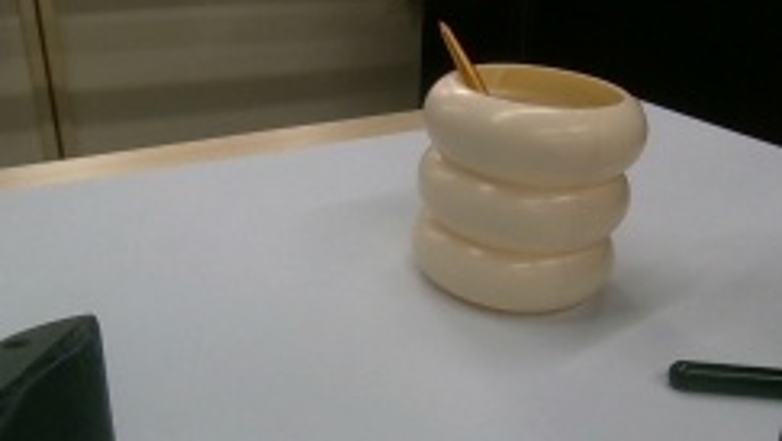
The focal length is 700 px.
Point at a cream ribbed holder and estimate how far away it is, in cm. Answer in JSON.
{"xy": [535, 143], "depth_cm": 28.9}
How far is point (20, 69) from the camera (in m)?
1.381
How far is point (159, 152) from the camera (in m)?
0.546
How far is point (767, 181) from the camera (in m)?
0.524
